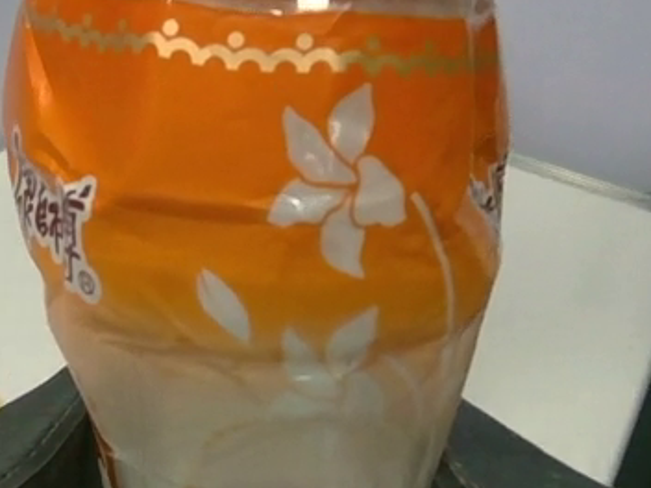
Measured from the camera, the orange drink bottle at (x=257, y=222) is 0.063 m away.
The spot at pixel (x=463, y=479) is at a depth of 0.080 m.
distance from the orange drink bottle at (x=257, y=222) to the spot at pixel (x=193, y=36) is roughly 0.015 m
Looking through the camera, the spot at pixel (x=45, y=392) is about 0.104 m away.
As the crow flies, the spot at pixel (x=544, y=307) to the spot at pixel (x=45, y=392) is 0.670 m.
